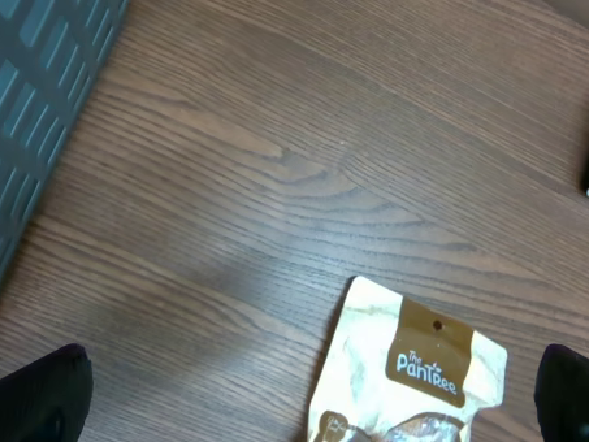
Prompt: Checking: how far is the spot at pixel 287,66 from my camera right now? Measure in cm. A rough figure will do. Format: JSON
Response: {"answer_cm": 35}

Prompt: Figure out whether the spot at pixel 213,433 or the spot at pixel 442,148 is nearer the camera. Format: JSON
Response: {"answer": "spot at pixel 213,433"}

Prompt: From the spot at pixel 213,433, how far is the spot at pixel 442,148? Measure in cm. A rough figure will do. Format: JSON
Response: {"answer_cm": 29}

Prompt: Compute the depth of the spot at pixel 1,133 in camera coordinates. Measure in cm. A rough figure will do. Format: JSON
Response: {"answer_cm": 21}

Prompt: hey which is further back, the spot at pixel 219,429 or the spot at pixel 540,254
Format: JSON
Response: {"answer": "spot at pixel 540,254"}

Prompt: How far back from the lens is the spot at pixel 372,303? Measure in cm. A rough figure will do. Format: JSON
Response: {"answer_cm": 33}

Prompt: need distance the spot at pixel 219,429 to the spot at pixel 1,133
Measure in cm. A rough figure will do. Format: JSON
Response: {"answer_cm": 24}

